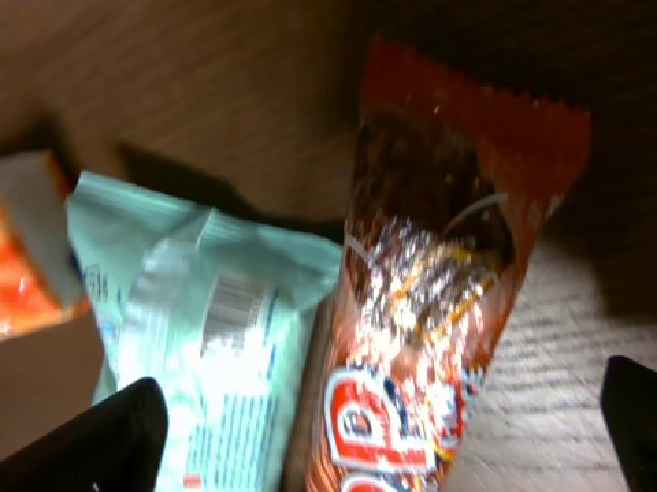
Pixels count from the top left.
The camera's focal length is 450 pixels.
Is the claim 'the snack wrapper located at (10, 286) is not on the right side of the photo' correct? Yes.
Should someone push the snack wrapper rightward, as the camera sees it, to bring it within the gripper's reach? Yes.
If you were aiming the camera, would you swing it left or right to put the packet located at (472, 152) dead centre? Right.
Suppose the snack wrapper and the packet located at (472, 152) were shifted, keeping their distances from the camera, so it looked straight through both. Which would be at the back, the packet located at (472, 152) or the snack wrapper? The snack wrapper.
Sorting the packet located at (472, 152) and the snack wrapper by pixel row counted from the top, largest first, which ends up first in the list: the packet located at (472, 152) or the snack wrapper? The snack wrapper.
